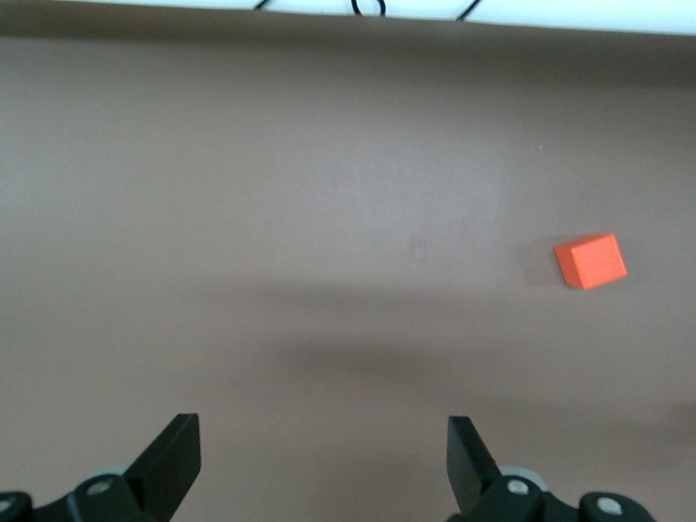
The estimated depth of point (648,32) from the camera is 48.0 cm.
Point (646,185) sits 49.4 cm from the camera.
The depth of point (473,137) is 50.6 cm.
